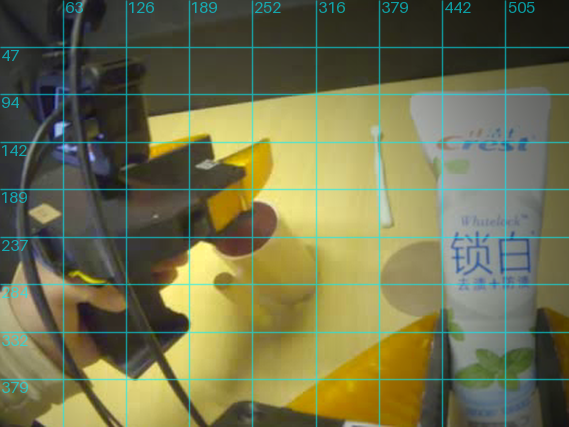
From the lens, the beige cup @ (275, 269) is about 40.2 centimeters away.
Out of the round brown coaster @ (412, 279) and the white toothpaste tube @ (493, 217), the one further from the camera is the round brown coaster.
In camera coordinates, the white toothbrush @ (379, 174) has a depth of 51.8 centimeters.
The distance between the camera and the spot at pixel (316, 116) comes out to 66.1 centimeters.
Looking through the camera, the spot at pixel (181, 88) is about 80.1 centimeters away.
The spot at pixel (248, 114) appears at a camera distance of 74.0 centimeters.
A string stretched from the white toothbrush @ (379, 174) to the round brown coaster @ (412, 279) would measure 16.8 centimeters.
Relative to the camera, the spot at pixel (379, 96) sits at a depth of 63.5 centimeters.
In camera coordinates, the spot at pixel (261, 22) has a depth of 63.2 centimeters.
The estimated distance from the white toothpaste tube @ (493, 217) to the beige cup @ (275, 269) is 30.2 centimeters.
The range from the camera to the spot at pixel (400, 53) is 61.0 centimeters.
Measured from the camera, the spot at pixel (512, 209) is 11.1 centimeters away.
